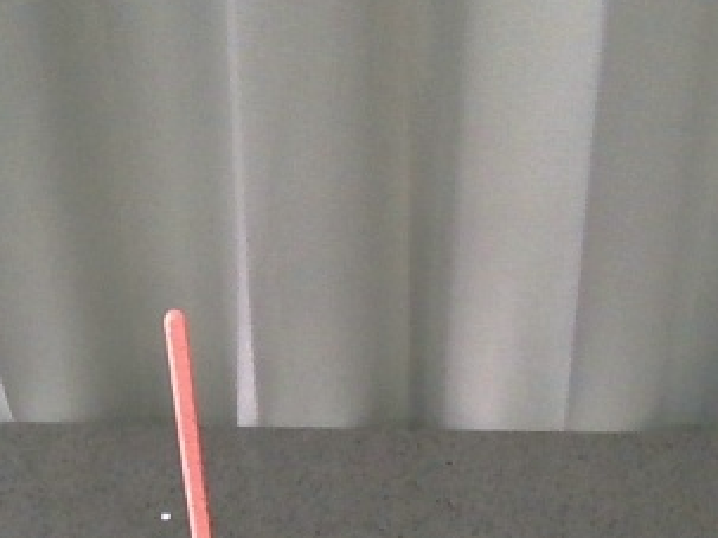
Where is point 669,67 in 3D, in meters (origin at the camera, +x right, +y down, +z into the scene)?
(0.171, -0.110, 0.536)

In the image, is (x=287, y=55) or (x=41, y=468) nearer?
(x=287, y=55)

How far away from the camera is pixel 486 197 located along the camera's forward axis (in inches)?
22.67

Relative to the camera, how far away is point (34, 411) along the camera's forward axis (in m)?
0.648

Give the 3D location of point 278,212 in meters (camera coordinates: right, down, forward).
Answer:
(-0.048, -0.033, 0.570)

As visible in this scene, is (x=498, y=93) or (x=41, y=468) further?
(x=41, y=468)

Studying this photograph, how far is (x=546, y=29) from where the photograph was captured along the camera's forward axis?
0.525 m

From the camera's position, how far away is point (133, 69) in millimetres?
571

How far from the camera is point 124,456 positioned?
611mm

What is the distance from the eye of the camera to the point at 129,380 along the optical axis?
0.660 meters

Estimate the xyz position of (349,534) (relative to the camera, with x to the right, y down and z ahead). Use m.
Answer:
(-0.006, 0.155, 0.538)

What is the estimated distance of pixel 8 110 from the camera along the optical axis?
1.804 feet

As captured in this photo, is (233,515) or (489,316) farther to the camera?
(489,316)

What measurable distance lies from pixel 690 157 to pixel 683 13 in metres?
0.084

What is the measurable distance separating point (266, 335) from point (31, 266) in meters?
0.155

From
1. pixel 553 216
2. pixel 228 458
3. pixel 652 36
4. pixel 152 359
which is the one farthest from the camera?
pixel 152 359

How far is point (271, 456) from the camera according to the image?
0.610 metres

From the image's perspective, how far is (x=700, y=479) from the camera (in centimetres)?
58.4

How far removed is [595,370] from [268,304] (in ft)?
0.712

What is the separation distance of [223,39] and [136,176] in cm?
11.8

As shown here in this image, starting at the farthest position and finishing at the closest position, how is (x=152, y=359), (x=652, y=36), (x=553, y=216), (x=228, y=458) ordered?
(x=152, y=359), (x=228, y=458), (x=553, y=216), (x=652, y=36)

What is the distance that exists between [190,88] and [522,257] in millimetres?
224

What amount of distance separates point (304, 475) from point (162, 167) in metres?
0.213
